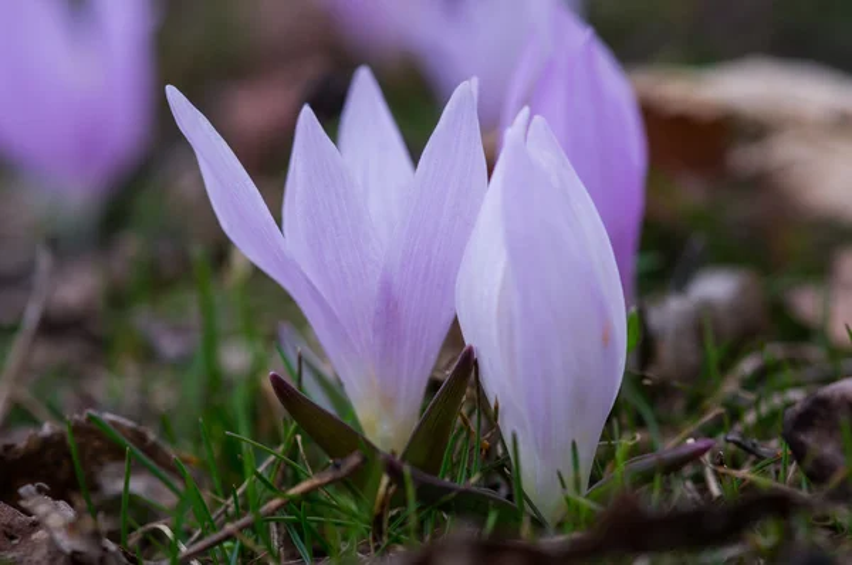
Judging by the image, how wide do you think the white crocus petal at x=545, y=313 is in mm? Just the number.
19

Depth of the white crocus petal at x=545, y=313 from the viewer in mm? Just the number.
171

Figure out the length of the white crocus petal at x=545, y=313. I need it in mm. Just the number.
46

